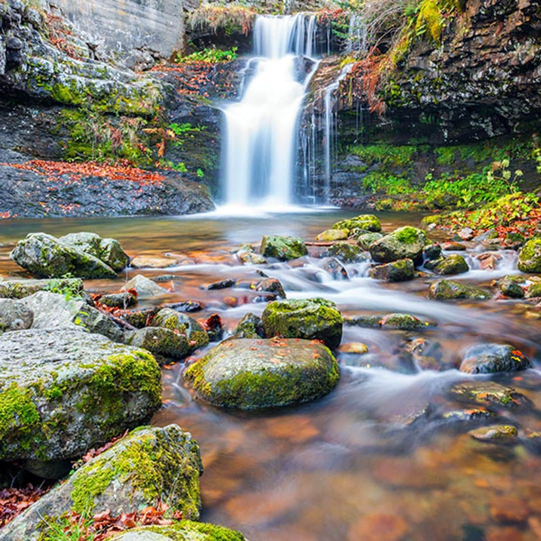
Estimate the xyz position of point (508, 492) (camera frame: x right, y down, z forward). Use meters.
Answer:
(1.20, 1.12, 2.07)

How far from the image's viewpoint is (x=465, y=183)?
14414 millimetres

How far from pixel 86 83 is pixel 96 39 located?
6.61 metres

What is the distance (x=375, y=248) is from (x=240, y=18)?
20.4 metres

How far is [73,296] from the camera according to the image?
11.1ft

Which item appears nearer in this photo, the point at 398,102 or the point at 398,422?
the point at 398,422

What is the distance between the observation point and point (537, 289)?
16.4 ft

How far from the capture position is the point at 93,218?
39.9 feet

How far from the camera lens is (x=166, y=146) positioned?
1536cm

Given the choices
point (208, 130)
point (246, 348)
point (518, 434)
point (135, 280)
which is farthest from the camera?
point (208, 130)

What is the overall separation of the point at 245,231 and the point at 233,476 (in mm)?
8725

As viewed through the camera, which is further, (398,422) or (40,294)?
(40,294)

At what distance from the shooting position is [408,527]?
188 centimetres

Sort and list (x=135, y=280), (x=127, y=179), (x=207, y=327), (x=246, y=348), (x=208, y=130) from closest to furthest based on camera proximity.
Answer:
(x=246, y=348), (x=207, y=327), (x=135, y=280), (x=127, y=179), (x=208, y=130)

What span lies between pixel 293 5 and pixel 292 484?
2896 centimetres

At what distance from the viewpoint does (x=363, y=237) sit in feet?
25.5

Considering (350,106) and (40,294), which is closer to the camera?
(40,294)

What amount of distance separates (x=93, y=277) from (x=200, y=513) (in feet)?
14.3

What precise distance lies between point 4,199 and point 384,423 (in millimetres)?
12651

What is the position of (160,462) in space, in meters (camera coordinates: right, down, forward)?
(-0.47, 0.82, 1.75)

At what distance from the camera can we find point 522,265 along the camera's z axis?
627cm

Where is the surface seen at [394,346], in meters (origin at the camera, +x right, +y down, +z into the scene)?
(1.16, 0.71, 3.82)

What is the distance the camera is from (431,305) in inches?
194
